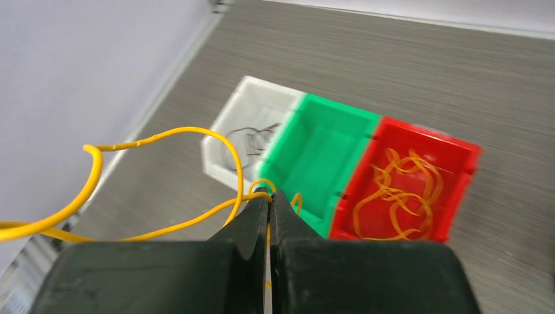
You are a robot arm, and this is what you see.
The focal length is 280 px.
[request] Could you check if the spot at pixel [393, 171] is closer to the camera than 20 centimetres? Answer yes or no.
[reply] No.
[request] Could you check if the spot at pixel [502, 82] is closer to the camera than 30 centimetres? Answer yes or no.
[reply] No.
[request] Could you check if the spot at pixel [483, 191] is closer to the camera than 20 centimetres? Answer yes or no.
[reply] No.
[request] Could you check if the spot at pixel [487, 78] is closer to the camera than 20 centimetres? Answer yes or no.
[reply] No.
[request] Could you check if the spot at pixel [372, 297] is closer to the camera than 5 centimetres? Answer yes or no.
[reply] Yes.
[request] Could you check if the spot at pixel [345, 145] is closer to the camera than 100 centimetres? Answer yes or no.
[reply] Yes.
